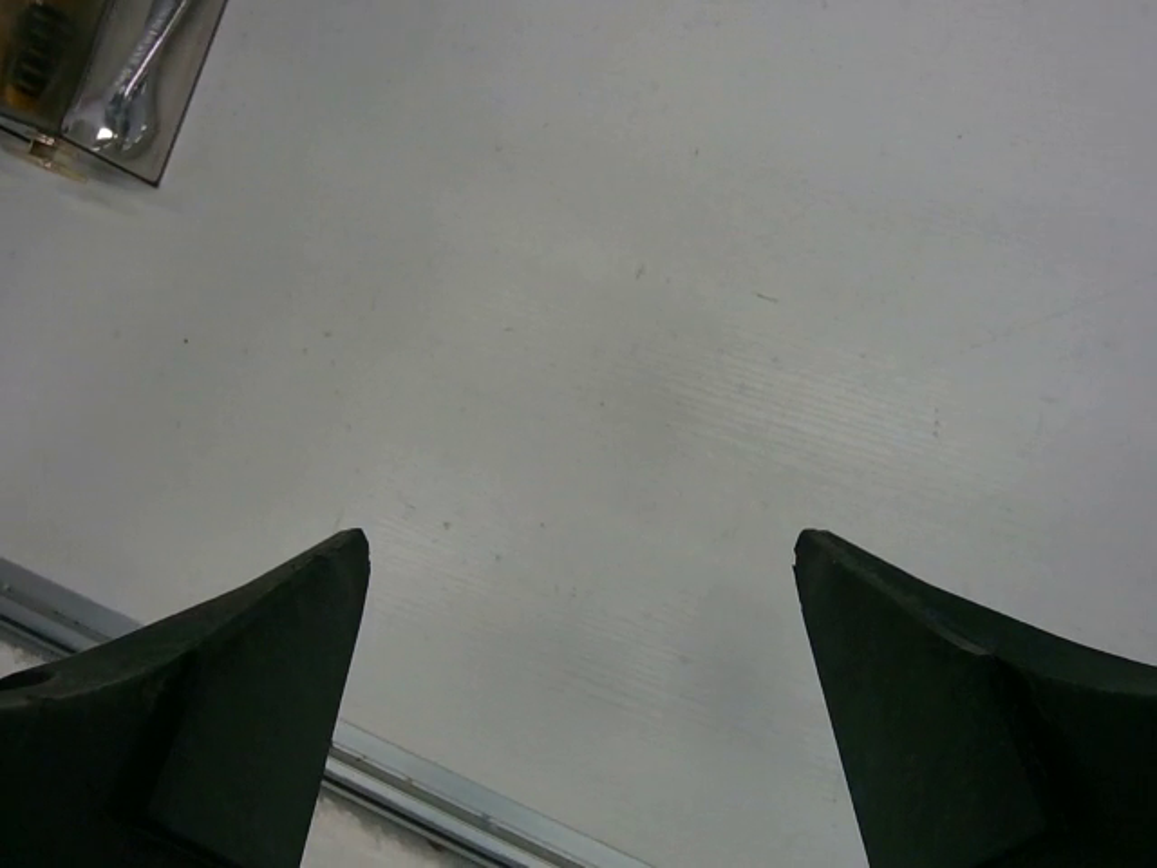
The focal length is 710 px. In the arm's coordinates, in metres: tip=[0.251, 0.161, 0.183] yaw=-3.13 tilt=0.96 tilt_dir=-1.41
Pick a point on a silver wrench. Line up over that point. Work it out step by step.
Silver wrench: pixel (118, 118)
Going straight down, the gripper lands at: (664, 530)
Gap right in the image ~ -0.309 m
Gap up in the image ~ 0.238 m
Image right, in the arm's axes = (cos(yaw), sin(yaw)) = (cos(-3.13), sin(-3.13)) = (-1.000, -0.012)
Image up, in the arm's axes = (-sin(yaw), cos(yaw)) = (0.012, -1.000)
Move = gap right * image right + gap up * image up = -0.309 * (-1.000, -0.012) + 0.238 * (0.012, -1.000) = (0.312, -0.234) m
Goal = tip + move = (0.251, 0.161) + (0.312, -0.234) = (0.563, -0.073) m
Distance to move = sqrt(0.312**2 + (-0.234)**2) = 0.390 m
Lined up before the move (within 0.02 m)? 0.390 >= 0.02, so no
